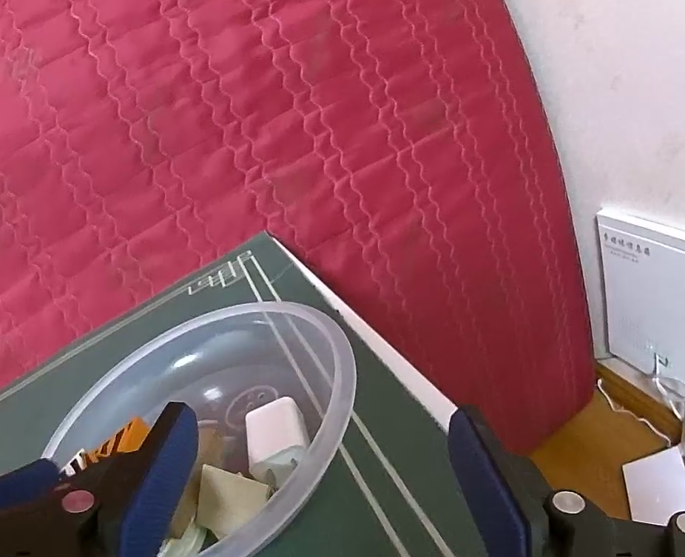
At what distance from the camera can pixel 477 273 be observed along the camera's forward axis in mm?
687

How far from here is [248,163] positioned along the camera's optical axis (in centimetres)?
54.1

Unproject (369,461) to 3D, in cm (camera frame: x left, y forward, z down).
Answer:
(-1.3, 20.5, 8.7)

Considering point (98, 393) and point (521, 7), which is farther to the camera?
point (521, 7)

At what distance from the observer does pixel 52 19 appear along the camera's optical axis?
404mm

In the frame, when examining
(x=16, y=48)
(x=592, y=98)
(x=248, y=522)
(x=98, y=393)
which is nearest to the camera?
(x=248, y=522)

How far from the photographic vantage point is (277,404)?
0.230 metres

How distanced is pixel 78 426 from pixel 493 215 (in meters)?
0.612

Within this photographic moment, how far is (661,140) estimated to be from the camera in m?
0.505

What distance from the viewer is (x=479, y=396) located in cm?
76.5

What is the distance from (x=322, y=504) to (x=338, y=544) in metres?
0.025

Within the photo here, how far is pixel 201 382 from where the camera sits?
308mm

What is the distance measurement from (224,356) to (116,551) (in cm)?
26.4

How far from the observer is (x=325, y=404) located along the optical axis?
25.1 cm

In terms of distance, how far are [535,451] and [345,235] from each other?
67.0 cm

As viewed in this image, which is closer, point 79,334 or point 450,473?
point 450,473

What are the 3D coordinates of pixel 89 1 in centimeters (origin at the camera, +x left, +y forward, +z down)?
(30.0, 41.4, -33.9)

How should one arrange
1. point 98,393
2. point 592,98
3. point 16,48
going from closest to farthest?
point 98,393 → point 16,48 → point 592,98

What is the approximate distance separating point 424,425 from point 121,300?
453 millimetres

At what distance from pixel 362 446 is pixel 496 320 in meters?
0.572

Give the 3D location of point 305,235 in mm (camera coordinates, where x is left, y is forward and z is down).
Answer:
(48, 584, -55)

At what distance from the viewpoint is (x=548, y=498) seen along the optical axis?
0.239 feet
